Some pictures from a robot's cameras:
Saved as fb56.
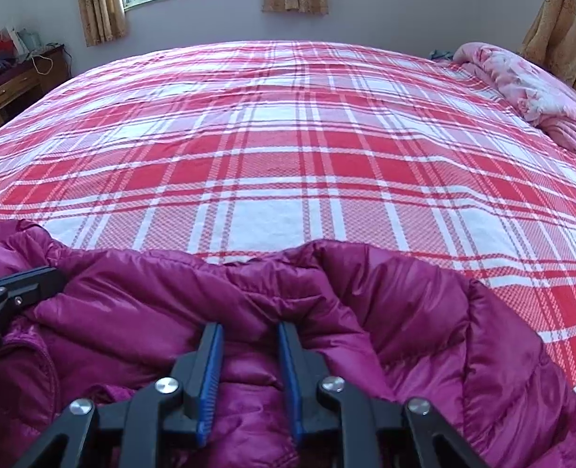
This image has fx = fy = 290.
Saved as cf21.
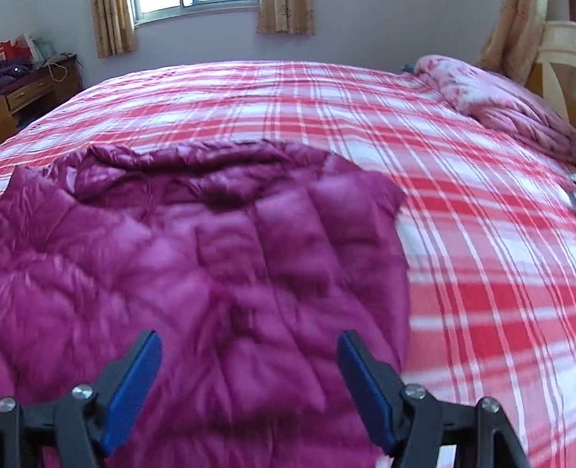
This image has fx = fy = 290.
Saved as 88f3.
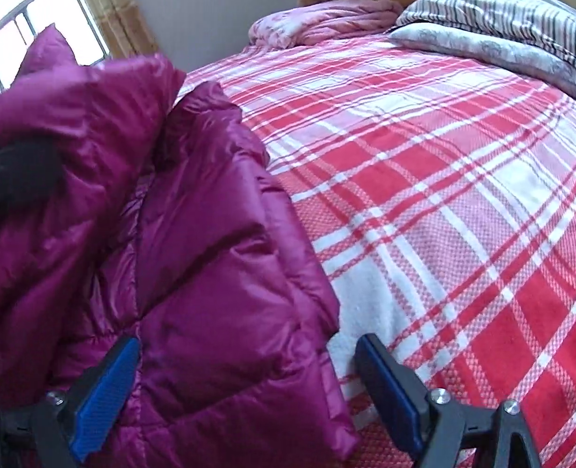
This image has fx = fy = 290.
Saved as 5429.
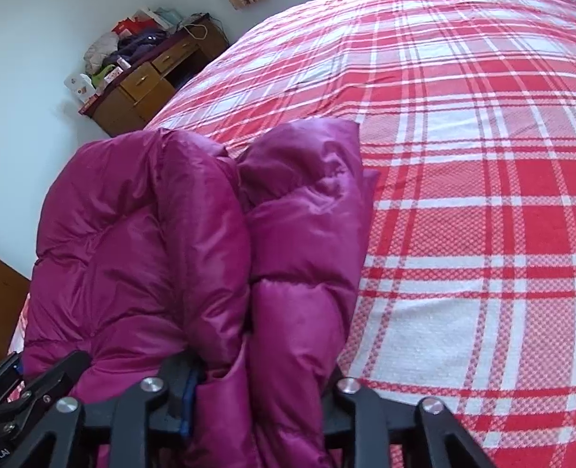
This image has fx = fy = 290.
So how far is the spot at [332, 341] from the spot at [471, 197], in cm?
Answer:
about 11.7 centimetres
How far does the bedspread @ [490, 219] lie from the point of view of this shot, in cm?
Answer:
about 12.6 centimetres
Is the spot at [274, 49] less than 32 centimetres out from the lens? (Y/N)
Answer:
N
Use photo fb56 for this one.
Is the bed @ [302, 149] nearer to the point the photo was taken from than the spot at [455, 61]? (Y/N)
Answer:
Y
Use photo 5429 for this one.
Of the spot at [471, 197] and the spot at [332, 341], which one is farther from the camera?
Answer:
the spot at [471, 197]
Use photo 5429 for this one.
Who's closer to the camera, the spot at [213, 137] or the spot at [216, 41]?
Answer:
the spot at [213, 137]
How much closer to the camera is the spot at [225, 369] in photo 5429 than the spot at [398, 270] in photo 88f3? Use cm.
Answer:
4.1 centimetres
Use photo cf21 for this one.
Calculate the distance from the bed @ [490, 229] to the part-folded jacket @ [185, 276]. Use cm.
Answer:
about 31.1 centimetres
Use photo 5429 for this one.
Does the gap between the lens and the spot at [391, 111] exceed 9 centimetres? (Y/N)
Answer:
Y
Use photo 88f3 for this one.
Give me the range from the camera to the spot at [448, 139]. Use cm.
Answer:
about 19.3 centimetres
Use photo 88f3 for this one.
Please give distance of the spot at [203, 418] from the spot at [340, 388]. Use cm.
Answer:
about 5.0 centimetres
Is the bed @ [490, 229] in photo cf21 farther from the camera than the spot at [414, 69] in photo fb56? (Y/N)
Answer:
N
